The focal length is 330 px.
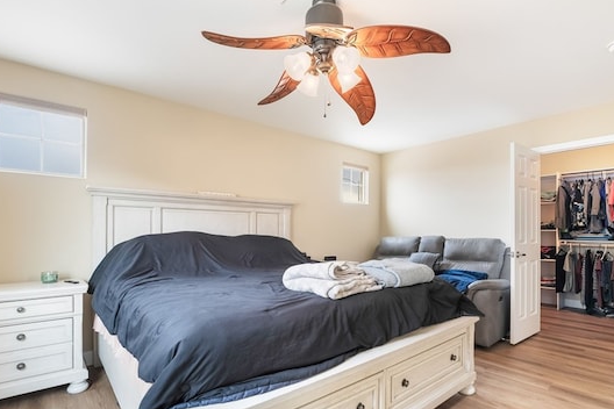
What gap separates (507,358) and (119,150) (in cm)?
405

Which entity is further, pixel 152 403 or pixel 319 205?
pixel 319 205

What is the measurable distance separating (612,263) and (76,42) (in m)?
6.56

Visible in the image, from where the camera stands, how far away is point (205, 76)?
2824 millimetres

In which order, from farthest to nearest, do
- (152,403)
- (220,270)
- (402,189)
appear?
(402,189)
(220,270)
(152,403)

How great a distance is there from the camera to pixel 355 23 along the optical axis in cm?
214

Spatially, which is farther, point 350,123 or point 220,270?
point 350,123

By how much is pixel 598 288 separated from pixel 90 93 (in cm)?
660

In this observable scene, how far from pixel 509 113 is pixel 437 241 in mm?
1748

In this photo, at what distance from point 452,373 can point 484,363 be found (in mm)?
963

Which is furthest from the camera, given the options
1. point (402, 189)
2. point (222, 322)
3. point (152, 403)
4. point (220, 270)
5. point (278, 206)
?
point (402, 189)

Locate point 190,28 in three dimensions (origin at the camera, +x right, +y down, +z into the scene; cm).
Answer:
(-76, -114, 218)

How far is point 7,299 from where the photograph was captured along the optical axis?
2072 mm

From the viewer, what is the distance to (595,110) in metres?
3.53

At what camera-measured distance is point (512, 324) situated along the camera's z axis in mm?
3282

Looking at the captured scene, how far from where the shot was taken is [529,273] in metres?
3.60

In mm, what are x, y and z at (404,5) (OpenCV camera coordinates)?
(561, -1149, 1966)

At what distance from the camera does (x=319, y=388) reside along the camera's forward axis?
1361 millimetres

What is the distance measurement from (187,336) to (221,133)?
115 inches

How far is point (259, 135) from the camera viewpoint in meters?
4.07

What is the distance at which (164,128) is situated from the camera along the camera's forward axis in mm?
3325

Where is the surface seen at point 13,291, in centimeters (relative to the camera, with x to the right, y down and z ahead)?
(-194, 57, 210)

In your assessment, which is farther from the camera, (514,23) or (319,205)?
(319,205)
